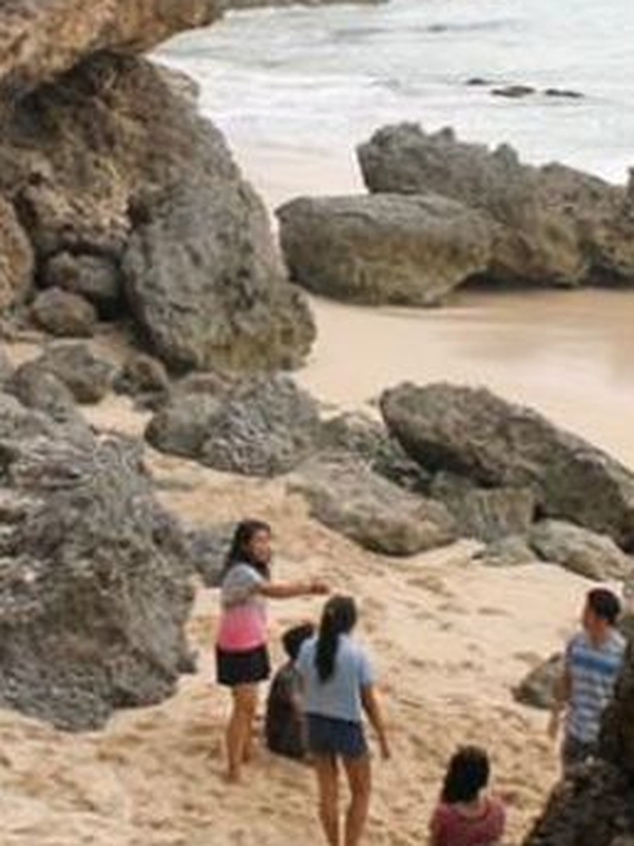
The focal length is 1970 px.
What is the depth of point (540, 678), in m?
10.50
